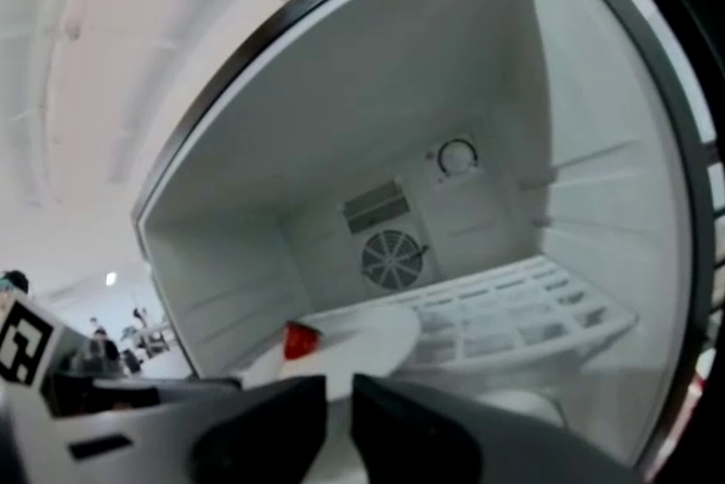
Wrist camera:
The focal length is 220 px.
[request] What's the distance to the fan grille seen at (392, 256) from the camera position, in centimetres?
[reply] 29 cm.
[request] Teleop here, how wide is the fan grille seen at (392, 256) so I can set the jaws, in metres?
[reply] 0.08 m.
